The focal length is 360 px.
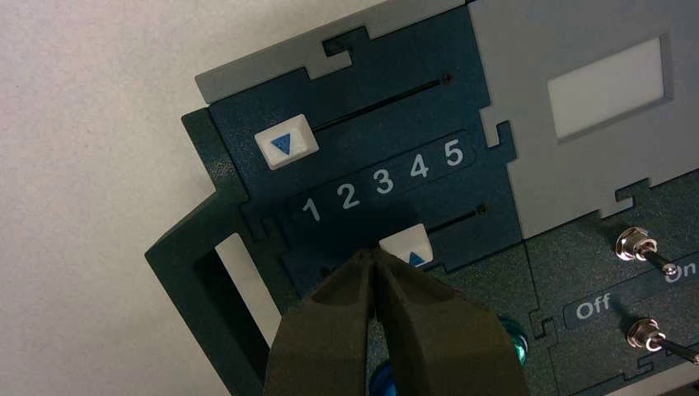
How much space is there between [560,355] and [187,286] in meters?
0.179

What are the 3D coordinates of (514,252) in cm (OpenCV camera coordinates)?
(7.3, 2.2, 15.7)

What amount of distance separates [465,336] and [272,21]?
19.0 centimetres

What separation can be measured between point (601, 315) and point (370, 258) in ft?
0.428

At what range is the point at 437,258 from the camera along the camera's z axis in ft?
0.500

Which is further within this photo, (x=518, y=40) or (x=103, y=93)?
(x=103, y=93)

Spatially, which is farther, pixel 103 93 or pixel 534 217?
pixel 103 93

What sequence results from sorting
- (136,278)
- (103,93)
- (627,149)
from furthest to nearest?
(136,278)
(103,93)
(627,149)

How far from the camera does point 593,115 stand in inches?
5.70

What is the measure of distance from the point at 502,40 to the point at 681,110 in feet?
0.288

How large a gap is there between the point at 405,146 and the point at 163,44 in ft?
0.490

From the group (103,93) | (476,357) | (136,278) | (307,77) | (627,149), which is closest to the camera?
(476,357)

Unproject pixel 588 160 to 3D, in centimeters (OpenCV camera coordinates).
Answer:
(10.2, -1.7, 15.0)

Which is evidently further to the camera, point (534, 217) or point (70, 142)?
point (70, 142)

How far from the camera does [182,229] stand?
0.135 metres

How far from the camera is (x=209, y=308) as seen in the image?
5.72 inches

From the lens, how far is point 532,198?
0.151 m

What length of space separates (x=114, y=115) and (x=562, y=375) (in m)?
0.279

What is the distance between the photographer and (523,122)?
0.141 metres

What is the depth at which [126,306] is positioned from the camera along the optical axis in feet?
0.758

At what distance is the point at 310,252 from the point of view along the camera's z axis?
144 millimetres

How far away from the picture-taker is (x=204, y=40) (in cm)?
19.5

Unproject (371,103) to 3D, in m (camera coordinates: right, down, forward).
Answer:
(0.008, -0.036, 0.131)
